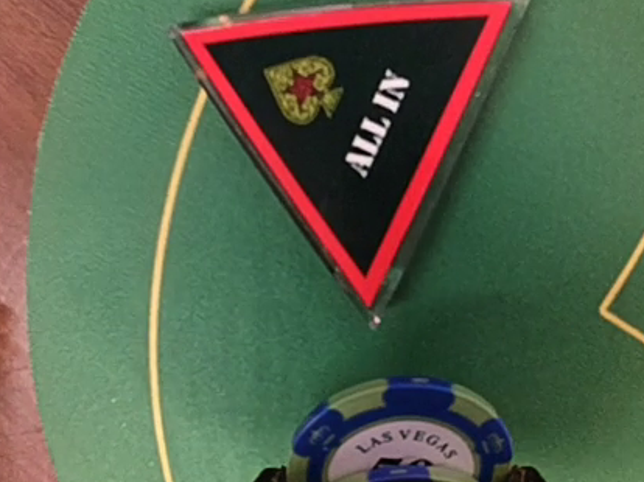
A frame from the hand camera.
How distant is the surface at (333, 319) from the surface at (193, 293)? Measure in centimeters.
3.0 cm
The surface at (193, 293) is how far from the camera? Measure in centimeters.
10.9 cm
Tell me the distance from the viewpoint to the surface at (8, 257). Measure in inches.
4.6 in
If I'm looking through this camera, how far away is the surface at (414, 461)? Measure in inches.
3.2 in
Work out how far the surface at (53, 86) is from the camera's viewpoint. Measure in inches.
4.3 in
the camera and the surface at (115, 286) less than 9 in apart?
Yes
